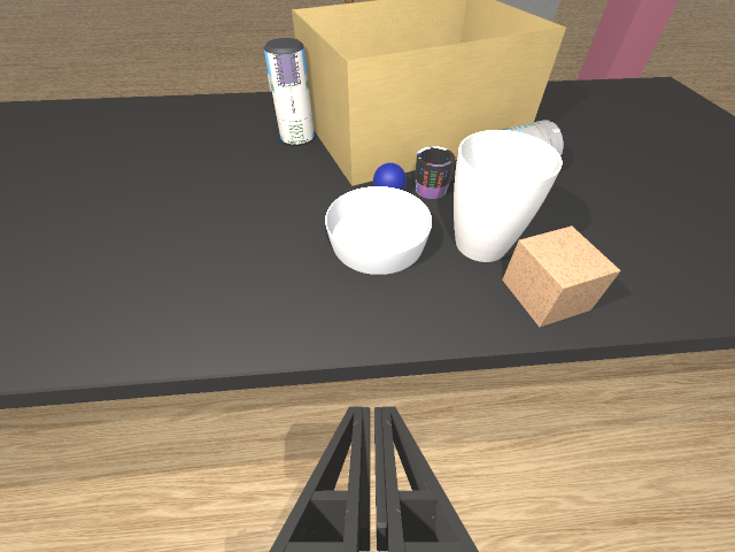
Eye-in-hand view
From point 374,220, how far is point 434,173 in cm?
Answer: 9.4 cm.
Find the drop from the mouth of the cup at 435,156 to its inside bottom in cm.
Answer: 4.7 cm.
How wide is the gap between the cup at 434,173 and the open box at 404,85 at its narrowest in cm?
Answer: 2.6 cm.
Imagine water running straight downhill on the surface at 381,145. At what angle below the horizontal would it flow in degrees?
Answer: 90°.
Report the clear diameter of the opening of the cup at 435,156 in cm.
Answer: 3.8 cm.
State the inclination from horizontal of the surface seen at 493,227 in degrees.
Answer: 81°.
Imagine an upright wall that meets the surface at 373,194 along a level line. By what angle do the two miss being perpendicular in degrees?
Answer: 83°.
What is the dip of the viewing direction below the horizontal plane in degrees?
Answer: 48°.
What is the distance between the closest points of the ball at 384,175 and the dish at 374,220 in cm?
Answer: 1.3 cm.
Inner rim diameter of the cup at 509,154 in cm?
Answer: 8.9 cm.
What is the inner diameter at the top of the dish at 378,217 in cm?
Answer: 11.4 cm.
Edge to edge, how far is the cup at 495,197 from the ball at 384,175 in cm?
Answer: 8.3 cm.
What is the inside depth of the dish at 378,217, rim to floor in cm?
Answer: 2.8 cm.
